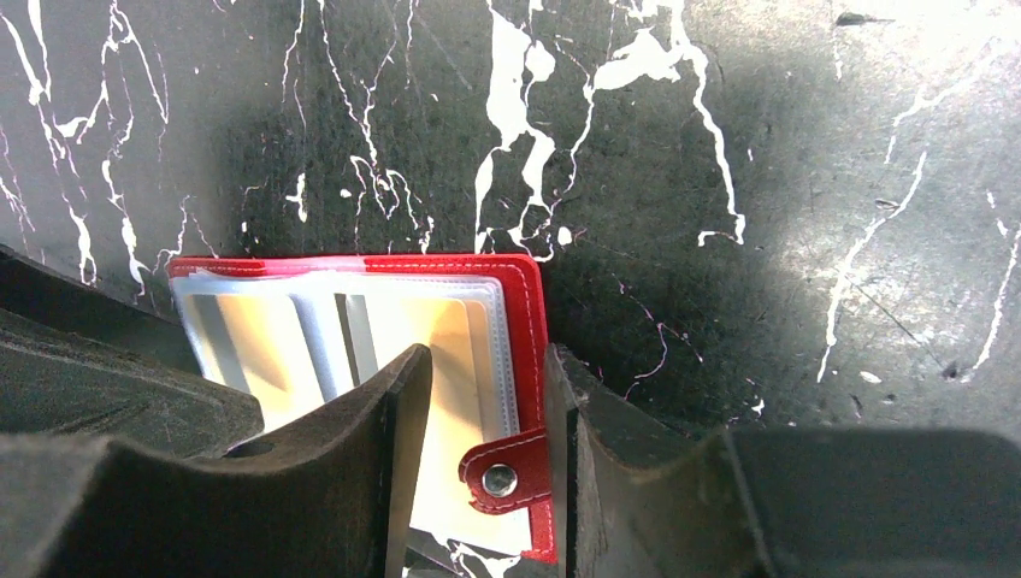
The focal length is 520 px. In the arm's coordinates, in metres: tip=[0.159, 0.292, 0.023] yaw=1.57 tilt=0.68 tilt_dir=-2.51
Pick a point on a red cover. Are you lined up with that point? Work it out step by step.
Red cover: pixel (519, 450)
Going straight down, the gripper lands at: (485, 354)
Offset right in the image ≈ 0.015 m
Offset up in the image ≈ -0.021 m
Image right, in the arm's axes = (cos(yaw), sin(yaw)) = (cos(1.57), sin(1.57)) = (0.001, 1.000)
Image up, in the arm's axes = (-sin(yaw), cos(yaw)) = (-1.000, 0.001)
Move = offset right × image right + offset up × image up = 0.015 × (0.001, 1.000) + (-0.021) × (-1.000, 0.001) = (0.021, 0.015) m
Target = tip + move = (0.159, 0.292) + (0.021, 0.015) = (0.180, 0.307) m
Distance to move = √(0.021² + 0.015²) = 0.026 m
Lined up (within 0.02 m)? 0.026 ≥ 0.02, so no
